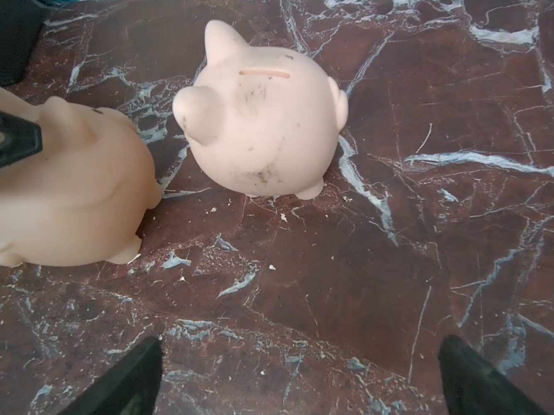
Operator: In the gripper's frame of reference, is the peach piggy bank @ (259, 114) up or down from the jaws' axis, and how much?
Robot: up: 5.1 cm
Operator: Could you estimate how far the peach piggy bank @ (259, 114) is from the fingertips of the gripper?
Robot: 12.2 cm
